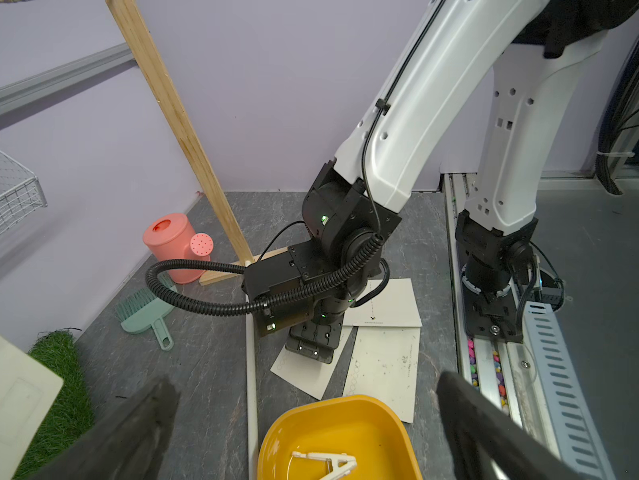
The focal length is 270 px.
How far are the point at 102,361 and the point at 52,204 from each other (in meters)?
0.302

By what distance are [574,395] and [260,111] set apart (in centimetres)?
73.7

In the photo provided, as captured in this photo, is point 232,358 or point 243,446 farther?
point 232,358

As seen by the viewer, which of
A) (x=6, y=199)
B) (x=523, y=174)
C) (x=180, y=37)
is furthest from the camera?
(x=180, y=37)

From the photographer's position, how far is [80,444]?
2.46 inches

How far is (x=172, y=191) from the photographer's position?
29.80 inches

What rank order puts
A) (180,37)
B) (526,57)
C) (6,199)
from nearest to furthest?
(526,57) → (6,199) → (180,37)

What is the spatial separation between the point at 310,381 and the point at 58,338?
48.6cm

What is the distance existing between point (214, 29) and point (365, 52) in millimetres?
335

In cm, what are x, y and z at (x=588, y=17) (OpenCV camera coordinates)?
(19.0, -14.8, 20.4)

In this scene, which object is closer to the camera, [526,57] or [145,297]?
[526,57]

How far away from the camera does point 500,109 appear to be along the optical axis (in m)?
0.274

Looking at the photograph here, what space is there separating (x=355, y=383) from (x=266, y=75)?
2.020ft

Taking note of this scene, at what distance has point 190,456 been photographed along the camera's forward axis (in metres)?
0.358

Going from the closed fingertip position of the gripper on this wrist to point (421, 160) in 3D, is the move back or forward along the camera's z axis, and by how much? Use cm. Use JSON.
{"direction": "forward", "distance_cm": 11.8}

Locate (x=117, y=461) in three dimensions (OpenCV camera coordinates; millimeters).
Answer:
(-56, 57, 71)

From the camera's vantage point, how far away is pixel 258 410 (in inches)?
15.24

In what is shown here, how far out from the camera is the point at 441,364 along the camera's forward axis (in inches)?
15.65

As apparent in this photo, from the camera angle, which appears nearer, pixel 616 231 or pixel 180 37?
pixel 616 231

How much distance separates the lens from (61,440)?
1.142 ft

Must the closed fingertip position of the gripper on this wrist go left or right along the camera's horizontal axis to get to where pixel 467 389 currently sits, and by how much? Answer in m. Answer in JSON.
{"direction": "right", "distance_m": 0.051}

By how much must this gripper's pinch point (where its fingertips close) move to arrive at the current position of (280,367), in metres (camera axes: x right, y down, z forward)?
(-0.055, 0.138, 0.327)

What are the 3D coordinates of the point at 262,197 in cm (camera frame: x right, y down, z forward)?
(-17.0, -11.7, 77.7)

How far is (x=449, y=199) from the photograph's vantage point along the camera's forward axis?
2.083ft

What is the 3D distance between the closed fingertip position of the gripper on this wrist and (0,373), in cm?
13.4

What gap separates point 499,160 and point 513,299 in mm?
242

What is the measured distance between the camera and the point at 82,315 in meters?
0.552
